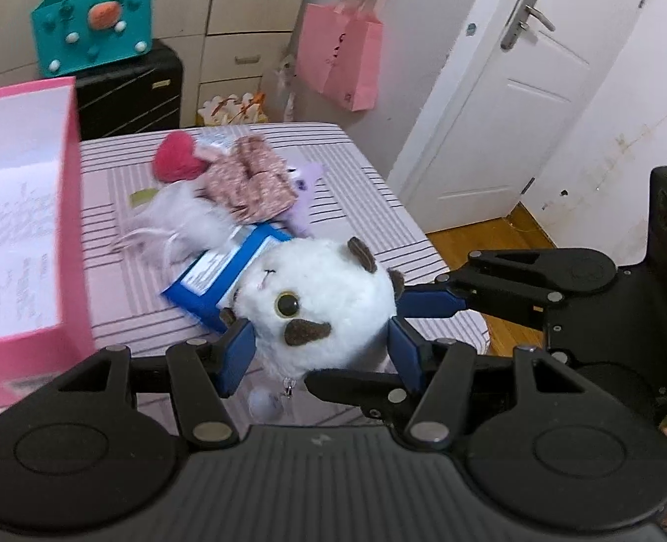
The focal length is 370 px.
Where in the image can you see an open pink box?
(67,229)

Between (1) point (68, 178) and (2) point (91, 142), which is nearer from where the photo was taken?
(1) point (68, 178)

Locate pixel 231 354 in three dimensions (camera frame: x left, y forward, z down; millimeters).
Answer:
(33, 115, 28)

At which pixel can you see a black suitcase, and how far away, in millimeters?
(131, 90), 740 millimeters

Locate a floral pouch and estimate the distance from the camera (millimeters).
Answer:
(250, 184), 334 millimeters

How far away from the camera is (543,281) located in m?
0.163

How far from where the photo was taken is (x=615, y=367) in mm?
105

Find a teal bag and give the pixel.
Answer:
(91,26)

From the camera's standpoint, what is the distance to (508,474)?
0.049 meters

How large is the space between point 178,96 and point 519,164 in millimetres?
1277

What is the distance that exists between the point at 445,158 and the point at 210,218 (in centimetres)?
95.0

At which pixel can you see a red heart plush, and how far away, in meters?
(175, 157), 0.355 meters

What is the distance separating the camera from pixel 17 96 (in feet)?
0.784

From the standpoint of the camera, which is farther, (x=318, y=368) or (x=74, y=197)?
(x=74, y=197)

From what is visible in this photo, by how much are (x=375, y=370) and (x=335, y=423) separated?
0.146 m

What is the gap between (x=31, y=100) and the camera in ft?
0.830

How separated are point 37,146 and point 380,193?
43.4 centimetres

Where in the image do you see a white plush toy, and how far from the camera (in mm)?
(314, 303), 147 mm

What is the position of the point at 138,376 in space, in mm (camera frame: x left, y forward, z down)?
(52, 87, 29)

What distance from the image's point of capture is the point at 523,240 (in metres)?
1.684

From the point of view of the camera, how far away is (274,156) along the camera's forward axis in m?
0.345

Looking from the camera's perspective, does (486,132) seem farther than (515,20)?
Yes

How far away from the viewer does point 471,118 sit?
95.9 centimetres
